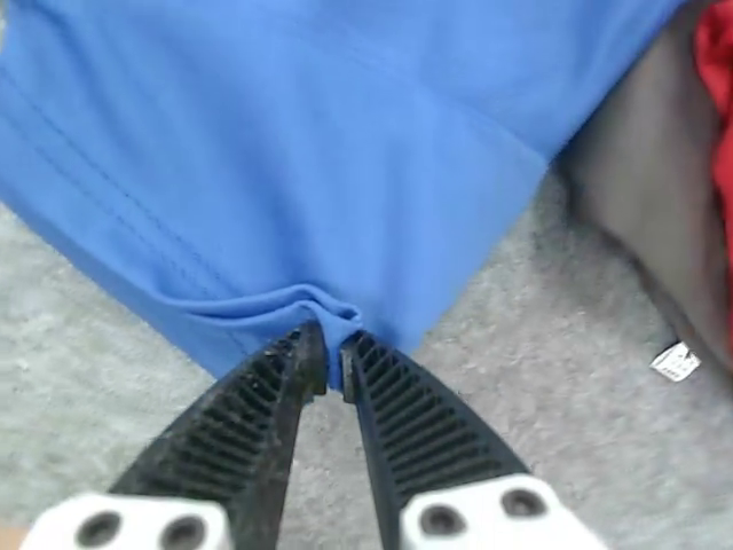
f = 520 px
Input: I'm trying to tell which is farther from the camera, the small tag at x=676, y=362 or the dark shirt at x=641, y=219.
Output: small tag
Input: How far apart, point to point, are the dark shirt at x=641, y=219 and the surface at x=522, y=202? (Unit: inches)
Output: 1.3
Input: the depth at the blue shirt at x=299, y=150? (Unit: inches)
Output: 5.4
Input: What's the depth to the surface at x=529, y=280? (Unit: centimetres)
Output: 17.1
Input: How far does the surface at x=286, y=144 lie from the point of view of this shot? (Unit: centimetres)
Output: 13.5
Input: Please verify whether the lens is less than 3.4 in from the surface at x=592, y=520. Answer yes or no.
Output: No
